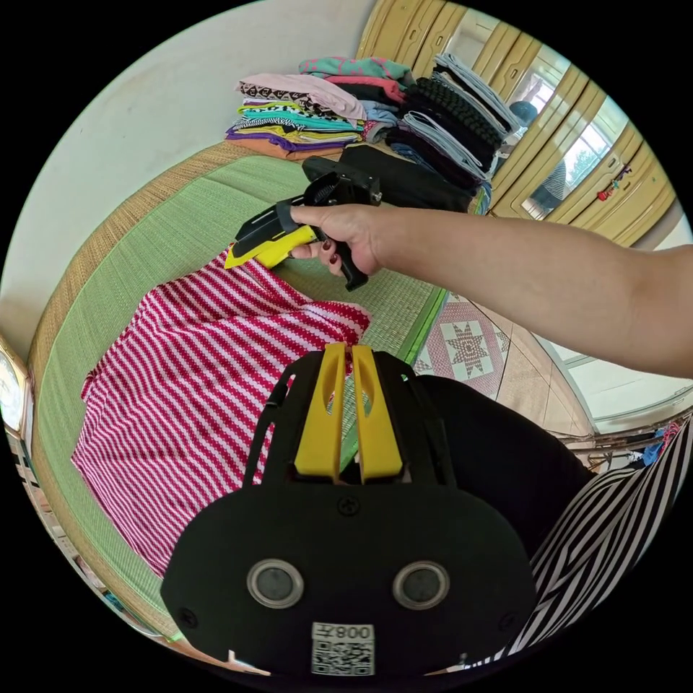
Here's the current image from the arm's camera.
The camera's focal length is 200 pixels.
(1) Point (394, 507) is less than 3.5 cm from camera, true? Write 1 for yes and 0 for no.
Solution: 0
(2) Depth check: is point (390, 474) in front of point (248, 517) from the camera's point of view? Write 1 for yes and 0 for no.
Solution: 0
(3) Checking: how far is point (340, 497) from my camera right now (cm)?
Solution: 4.9
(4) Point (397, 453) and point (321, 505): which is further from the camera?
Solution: point (397, 453)
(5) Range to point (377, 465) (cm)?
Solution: 6.4
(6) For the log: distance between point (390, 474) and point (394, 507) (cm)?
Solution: 1.6
